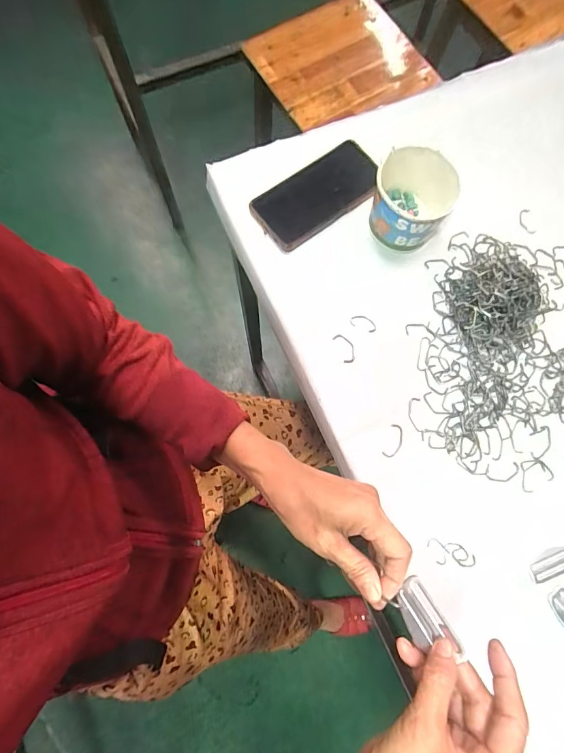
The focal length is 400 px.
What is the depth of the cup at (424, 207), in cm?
46.3
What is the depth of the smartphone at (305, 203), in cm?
48.4
